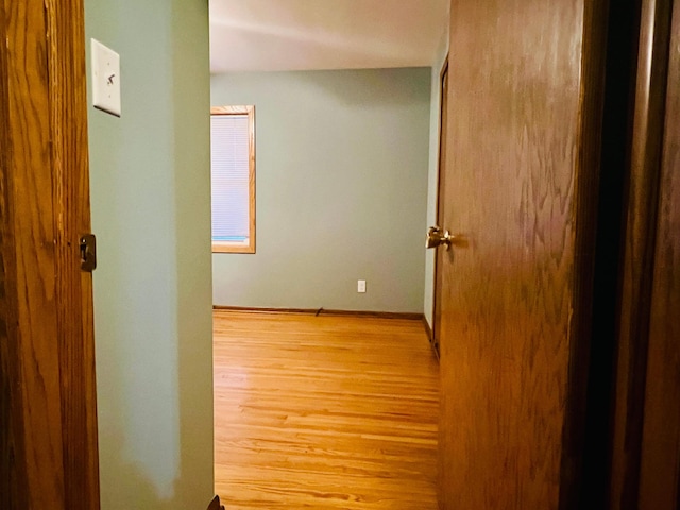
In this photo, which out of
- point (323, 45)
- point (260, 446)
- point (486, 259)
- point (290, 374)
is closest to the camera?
point (486, 259)

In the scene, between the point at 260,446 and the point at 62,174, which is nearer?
the point at 62,174

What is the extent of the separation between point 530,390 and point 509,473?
0.20m

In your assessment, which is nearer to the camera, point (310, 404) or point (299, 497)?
point (299, 497)

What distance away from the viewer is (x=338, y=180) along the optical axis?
404 centimetres

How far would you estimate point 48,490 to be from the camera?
59 centimetres

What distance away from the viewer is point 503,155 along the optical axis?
816 mm

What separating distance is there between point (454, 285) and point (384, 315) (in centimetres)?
290

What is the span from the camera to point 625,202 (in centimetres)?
49

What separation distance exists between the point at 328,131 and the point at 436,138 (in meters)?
1.07

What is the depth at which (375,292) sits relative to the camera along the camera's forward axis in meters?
4.09

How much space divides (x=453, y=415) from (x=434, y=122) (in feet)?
9.79

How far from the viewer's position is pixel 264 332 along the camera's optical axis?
3.57 m

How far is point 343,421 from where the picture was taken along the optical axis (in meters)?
2.01

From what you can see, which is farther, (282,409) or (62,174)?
(282,409)

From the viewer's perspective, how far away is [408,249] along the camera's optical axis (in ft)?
13.2

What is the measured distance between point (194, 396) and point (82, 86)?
86 cm

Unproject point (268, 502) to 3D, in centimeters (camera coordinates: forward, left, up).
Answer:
(146, 25, -86)

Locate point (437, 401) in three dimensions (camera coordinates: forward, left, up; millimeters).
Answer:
(2236, -516, -775)

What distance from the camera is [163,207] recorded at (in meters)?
1.02

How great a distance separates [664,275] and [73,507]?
0.85 meters

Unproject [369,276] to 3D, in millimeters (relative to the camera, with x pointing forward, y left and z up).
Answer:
(4086, -283, -211)

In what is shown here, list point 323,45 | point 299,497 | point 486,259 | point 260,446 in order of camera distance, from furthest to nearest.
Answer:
point 323,45 → point 260,446 → point 299,497 → point 486,259
